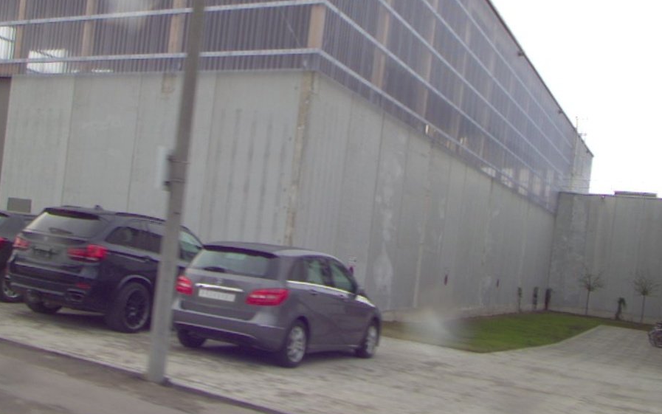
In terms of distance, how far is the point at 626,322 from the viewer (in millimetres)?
45316

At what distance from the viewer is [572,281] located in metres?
51.7

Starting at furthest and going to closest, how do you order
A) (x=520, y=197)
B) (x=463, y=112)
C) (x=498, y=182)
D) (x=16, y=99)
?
(x=520, y=197), (x=498, y=182), (x=463, y=112), (x=16, y=99)

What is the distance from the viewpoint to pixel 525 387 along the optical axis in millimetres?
10867

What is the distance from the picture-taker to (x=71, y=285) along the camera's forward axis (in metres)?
9.75

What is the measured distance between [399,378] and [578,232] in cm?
4496

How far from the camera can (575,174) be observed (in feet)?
183

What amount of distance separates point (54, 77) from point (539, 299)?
3502cm

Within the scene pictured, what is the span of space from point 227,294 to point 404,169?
52.2 feet

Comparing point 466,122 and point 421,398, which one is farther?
point 466,122

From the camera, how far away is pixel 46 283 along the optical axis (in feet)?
32.4

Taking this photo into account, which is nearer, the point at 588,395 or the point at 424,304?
the point at 588,395

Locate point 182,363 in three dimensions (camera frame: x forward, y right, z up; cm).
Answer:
(835, -174, -176)

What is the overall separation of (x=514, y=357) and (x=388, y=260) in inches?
321

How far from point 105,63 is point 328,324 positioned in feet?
46.0

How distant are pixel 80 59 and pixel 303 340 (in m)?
15.3

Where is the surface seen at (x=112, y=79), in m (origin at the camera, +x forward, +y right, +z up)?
(21.11, -6.42, 3.59)

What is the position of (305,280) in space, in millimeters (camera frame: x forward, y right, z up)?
(9797, -353, -951)

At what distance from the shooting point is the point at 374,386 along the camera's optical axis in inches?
348

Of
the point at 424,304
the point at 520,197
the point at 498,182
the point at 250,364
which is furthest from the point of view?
the point at 520,197

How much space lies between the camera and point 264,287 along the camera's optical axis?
356 inches

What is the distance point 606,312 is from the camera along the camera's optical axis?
166ft

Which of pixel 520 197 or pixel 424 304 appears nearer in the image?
pixel 424 304
